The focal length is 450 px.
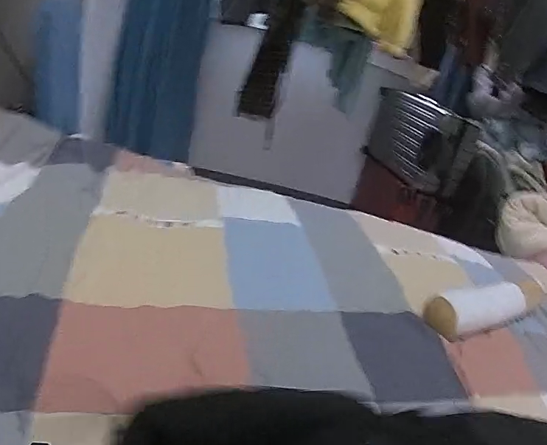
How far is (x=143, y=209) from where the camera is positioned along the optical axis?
0.799m

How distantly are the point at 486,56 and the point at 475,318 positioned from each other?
4.657 feet

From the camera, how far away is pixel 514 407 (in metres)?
0.608

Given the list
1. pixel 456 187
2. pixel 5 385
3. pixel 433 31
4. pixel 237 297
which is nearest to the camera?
pixel 5 385

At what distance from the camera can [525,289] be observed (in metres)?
0.897

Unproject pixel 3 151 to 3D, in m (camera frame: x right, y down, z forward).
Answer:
(-0.548, -0.175, 0.825)

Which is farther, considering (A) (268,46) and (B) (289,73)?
(B) (289,73)

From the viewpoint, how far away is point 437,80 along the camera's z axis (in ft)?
7.654

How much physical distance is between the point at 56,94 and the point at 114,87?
3.584 feet

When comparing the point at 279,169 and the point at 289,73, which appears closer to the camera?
the point at 289,73

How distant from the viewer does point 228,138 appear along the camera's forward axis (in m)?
2.431

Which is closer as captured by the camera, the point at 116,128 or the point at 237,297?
the point at 237,297

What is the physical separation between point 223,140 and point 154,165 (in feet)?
4.796

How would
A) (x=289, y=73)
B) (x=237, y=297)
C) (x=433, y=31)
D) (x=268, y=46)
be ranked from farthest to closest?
(x=289, y=73)
(x=268, y=46)
(x=433, y=31)
(x=237, y=297)

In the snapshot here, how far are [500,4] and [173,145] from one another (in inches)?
66.70

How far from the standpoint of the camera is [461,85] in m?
2.297

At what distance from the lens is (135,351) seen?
49.5 cm

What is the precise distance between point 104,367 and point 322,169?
2.243 meters

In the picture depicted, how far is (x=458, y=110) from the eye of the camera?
2334mm

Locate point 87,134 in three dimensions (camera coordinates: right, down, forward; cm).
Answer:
(-74.9, -39.2, 176.2)

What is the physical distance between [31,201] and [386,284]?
0.653m

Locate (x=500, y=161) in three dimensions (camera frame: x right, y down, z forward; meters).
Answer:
(1.125, -0.355, 2.064)

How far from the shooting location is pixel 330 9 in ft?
3.964
